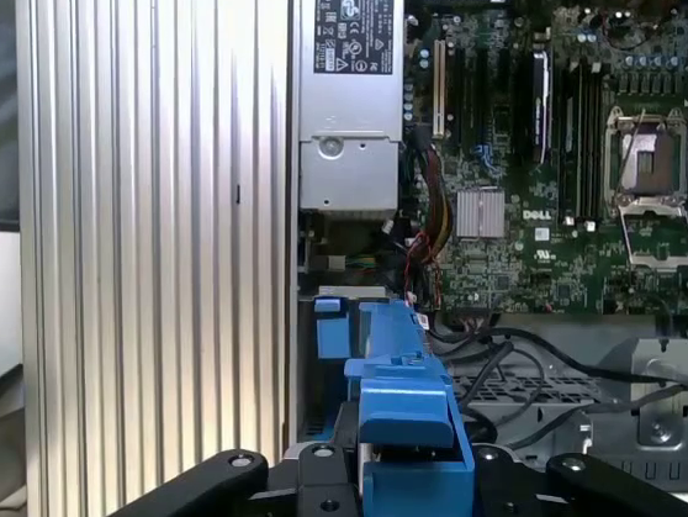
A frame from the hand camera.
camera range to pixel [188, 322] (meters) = 0.485
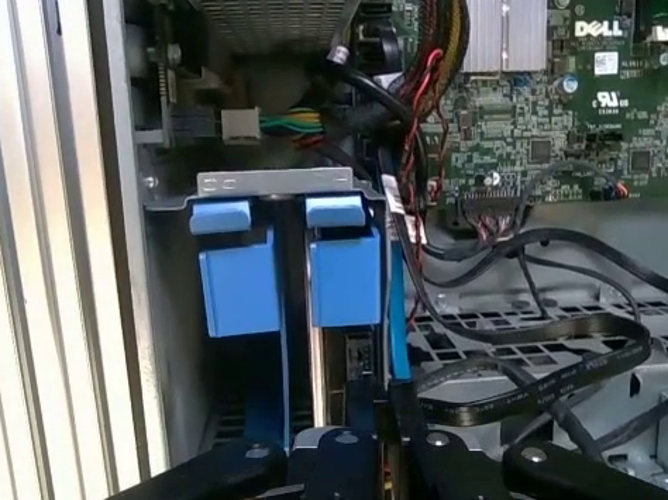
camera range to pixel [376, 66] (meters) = 0.270
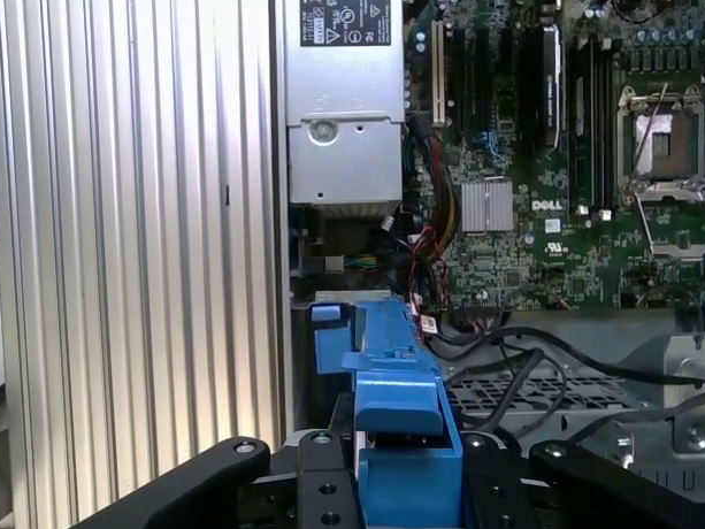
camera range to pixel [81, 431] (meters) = 0.421
